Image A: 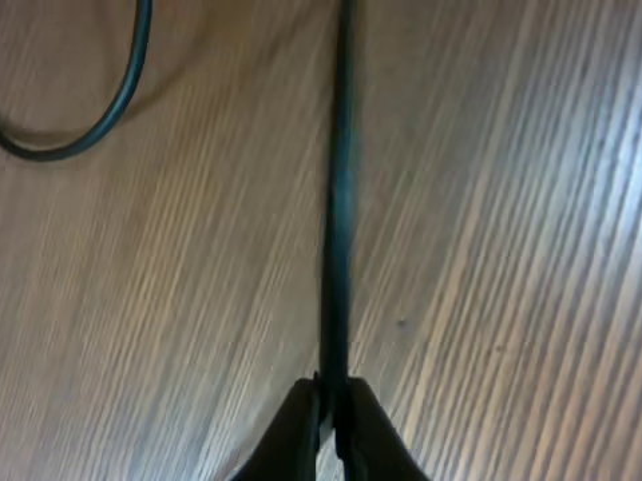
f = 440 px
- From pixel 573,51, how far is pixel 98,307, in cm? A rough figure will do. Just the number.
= 26
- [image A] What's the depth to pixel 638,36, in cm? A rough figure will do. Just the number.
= 19
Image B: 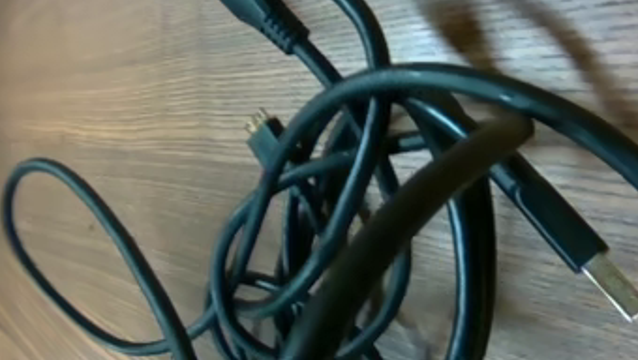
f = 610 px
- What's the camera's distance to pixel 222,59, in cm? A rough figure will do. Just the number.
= 28
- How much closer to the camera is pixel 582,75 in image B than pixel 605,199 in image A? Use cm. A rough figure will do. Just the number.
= 3
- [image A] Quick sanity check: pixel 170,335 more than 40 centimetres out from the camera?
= no
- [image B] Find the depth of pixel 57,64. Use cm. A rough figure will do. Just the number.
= 45
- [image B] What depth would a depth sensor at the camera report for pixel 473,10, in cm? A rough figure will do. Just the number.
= 19
